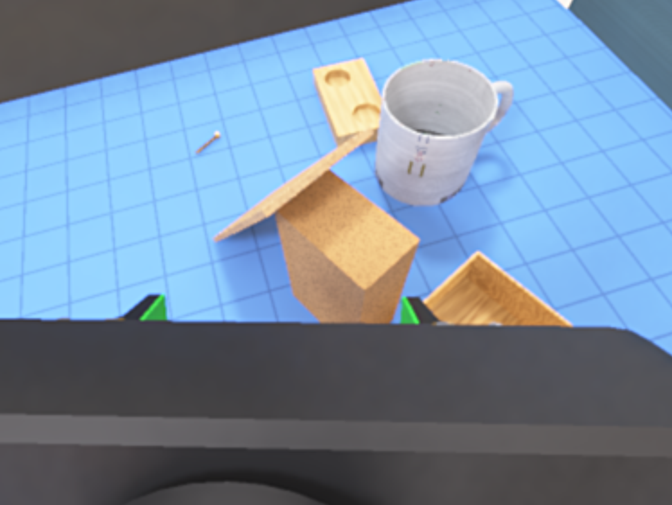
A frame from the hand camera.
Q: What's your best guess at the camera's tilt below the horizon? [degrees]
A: Around 61°.
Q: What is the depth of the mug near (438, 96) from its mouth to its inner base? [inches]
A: Around 3 inches.
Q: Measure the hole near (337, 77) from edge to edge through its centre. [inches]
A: Around 1 inch.
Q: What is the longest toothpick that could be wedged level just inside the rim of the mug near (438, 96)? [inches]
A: Around 3 inches.
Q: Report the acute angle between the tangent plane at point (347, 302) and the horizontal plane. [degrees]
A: Around 90°.
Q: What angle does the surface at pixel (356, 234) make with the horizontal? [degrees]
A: Around 0°.
